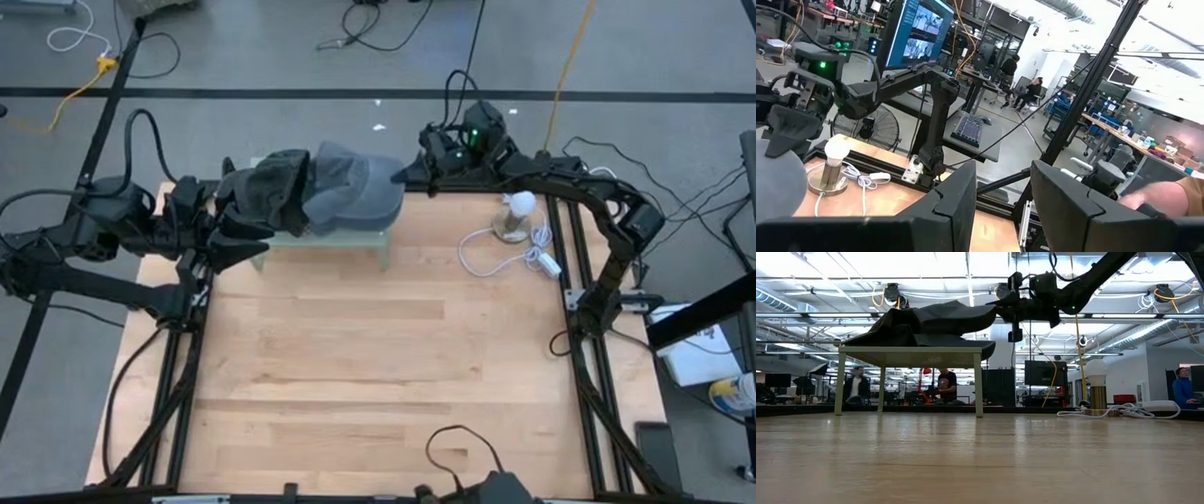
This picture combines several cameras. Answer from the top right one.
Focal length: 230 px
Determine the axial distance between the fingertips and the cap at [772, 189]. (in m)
0.155
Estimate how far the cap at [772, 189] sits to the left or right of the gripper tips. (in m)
left: 0.287
